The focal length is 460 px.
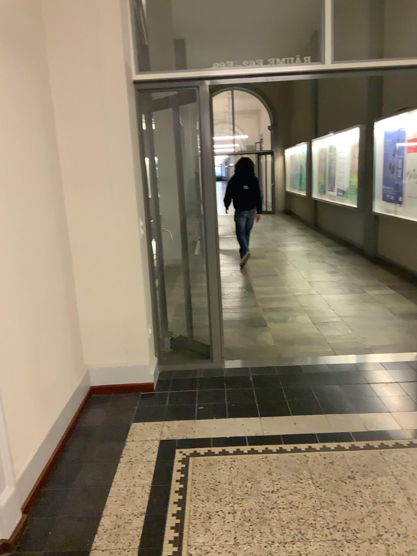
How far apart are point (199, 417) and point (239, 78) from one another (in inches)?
89.1

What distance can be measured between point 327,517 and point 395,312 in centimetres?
311

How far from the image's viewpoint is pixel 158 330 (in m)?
3.64

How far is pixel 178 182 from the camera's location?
11.0ft

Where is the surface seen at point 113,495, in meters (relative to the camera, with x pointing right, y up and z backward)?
(-0.46, -1.08, -2.23)

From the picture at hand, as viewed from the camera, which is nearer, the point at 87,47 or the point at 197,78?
the point at 87,47

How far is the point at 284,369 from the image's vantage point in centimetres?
355

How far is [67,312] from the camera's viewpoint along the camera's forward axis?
3066 mm

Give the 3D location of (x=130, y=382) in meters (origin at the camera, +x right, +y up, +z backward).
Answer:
(-0.56, -0.80, -3.35)

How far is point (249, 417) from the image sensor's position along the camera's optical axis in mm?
2887

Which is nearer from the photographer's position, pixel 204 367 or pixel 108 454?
pixel 108 454

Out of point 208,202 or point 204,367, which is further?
point 204,367

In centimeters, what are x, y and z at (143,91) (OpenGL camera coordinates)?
(-45, 126, -321)

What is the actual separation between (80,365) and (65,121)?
5.39 ft

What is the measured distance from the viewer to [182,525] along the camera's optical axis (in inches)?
79.7

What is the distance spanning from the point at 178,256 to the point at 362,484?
1.98 meters

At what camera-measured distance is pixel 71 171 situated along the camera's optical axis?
9.98ft

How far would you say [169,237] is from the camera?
3.47 metres

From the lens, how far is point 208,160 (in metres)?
3.32

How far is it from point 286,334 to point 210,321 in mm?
996

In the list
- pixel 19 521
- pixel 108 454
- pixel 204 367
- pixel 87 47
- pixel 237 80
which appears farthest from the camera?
pixel 204 367

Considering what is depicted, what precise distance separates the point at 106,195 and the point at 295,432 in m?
1.91

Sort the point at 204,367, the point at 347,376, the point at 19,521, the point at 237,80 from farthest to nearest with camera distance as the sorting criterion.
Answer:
the point at 204,367
the point at 347,376
the point at 237,80
the point at 19,521
